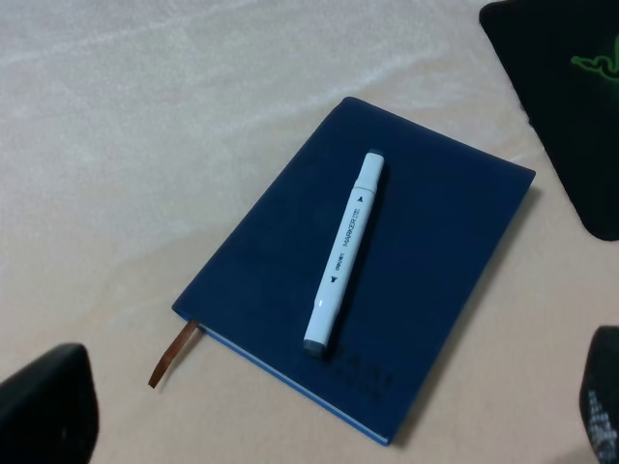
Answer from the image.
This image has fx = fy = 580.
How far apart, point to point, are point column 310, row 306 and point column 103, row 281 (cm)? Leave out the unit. 13.5
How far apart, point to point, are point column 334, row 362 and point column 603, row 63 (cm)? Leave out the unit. 32.3
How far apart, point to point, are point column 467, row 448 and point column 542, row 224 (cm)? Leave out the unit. 15.9
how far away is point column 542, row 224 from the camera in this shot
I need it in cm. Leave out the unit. 39.6
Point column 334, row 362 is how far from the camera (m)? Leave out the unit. 0.339
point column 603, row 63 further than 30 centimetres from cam yes
